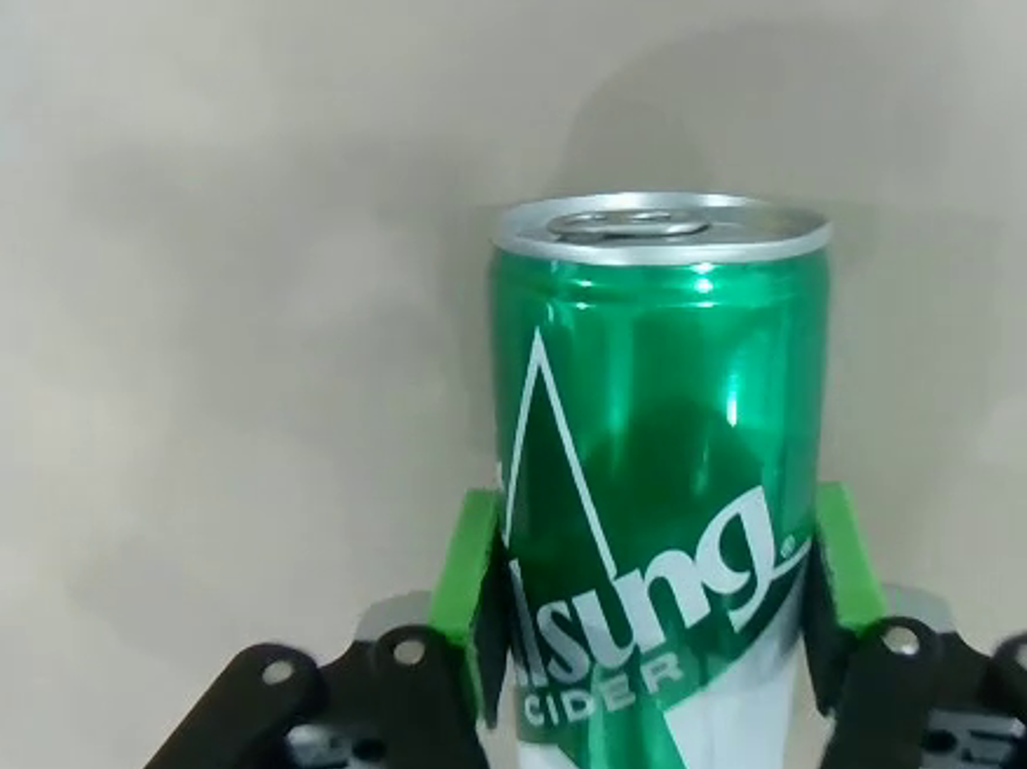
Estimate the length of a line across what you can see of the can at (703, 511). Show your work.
Real size ≈ 4.6 cm
Edges: (502, 511), (812, 511)
Apparent size = 812 - 502 = 310 px
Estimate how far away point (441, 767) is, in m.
0.081
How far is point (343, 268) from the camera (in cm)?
15.8
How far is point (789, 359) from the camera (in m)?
0.114
